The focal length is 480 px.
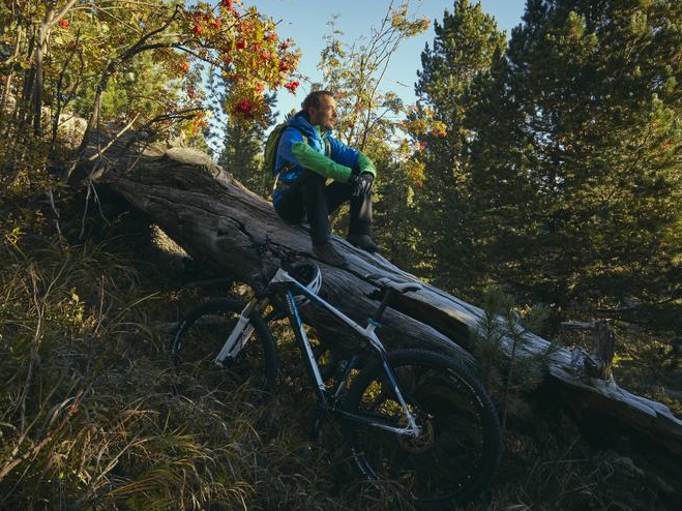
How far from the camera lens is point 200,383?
367 centimetres

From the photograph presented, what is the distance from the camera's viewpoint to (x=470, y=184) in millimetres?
12046

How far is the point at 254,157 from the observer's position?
31400 mm

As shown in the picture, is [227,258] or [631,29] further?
[631,29]

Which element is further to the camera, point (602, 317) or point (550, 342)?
point (602, 317)

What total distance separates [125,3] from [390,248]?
1320 cm

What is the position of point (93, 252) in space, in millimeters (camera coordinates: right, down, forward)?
(-2650, -28, 5062)

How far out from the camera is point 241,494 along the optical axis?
264cm

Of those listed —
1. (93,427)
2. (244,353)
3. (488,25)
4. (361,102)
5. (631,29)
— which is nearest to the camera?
(93,427)

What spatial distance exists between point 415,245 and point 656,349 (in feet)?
24.7

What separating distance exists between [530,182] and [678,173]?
281cm

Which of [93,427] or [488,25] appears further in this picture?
[488,25]

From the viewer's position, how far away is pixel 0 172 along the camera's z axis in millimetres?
4318

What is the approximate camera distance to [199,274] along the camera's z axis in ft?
18.3

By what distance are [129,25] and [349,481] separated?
17.6 ft

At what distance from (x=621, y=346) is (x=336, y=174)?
1228 centimetres

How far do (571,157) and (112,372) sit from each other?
33.8 feet

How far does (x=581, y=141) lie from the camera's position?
34.7 ft

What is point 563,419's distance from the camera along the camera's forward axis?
341 centimetres

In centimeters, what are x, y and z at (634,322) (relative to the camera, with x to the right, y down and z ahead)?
(635, 144, 1042)

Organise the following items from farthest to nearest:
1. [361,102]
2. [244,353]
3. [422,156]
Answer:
[422,156]
[361,102]
[244,353]

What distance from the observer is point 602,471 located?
3191 mm

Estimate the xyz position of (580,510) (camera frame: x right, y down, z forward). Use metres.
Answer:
(1.53, 1.64, 3.09)
